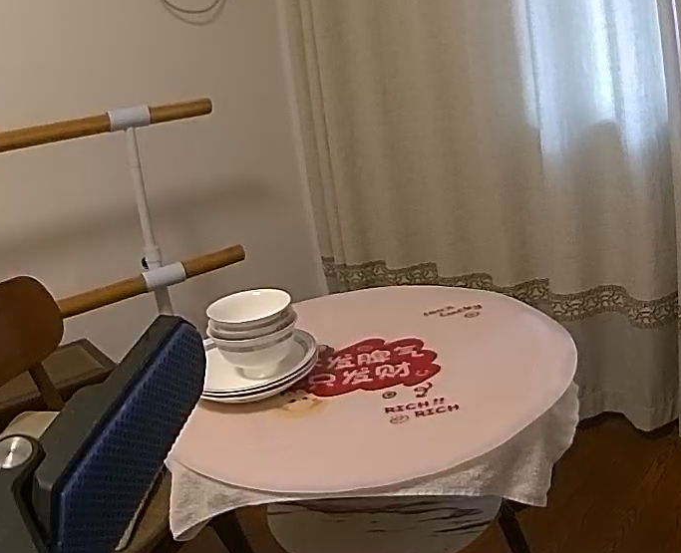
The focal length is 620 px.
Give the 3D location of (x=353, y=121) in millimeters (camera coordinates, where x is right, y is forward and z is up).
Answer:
(40, 2074, 531)

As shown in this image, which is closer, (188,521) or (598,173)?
(188,521)

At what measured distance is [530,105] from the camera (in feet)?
5.196

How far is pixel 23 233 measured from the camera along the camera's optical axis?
1.745 metres

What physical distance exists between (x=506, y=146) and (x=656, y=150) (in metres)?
0.454

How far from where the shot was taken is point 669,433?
1564mm

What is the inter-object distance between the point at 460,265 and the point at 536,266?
0.853 ft

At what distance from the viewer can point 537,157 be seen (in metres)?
1.614

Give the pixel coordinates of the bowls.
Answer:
[251,332]

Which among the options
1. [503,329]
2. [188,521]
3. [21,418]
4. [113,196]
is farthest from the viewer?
[113,196]

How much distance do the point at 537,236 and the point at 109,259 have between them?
1352 mm

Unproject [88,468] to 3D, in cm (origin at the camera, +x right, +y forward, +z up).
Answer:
(-3.8, 8.4, -3.0)

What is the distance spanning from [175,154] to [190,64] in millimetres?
341

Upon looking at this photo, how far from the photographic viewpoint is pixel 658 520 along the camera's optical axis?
1260 millimetres

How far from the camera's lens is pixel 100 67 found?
6.252 ft

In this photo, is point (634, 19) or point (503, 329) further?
point (634, 19)

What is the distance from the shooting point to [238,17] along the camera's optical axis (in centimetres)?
225.3

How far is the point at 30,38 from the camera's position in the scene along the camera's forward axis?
171.7 centimetres
